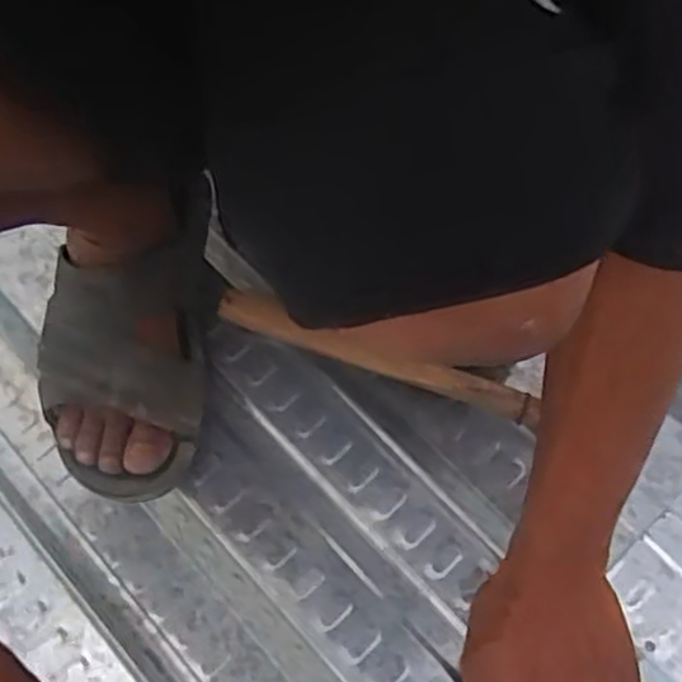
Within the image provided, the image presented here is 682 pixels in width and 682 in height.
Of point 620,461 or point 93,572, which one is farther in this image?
point 93,572

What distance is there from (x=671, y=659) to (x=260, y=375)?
0.340m

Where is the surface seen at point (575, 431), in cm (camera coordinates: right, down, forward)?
(11.7, 4.5, 40.8)

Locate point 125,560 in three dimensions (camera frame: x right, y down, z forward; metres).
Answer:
(-0.155, 0.159, 0.602)

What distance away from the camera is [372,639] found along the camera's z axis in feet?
1.706

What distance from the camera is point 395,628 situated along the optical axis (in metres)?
0.521

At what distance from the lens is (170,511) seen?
61.2 centimetres

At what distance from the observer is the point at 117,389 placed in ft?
1.791

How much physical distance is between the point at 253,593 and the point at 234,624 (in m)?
0.024

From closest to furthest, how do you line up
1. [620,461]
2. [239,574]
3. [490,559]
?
[620,461], [490,559], [239,574]

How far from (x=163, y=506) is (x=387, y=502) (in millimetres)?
174

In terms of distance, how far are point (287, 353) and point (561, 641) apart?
0.269m

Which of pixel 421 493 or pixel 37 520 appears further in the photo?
pixel 37 520

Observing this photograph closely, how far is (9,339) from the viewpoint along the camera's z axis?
66.8 centimetres

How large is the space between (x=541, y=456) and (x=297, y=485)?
0.187m

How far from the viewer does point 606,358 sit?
15.06 inches

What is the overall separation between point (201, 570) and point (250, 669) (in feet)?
0.253

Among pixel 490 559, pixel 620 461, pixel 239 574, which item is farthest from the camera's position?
pixel 239 574

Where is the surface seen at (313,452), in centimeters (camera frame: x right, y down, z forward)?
(-1.9, 7.7, 56.7)

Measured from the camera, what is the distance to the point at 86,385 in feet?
1.818

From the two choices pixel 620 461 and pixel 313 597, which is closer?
pixel 620 461

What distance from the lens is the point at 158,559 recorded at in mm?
603

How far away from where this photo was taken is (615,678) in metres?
0.473
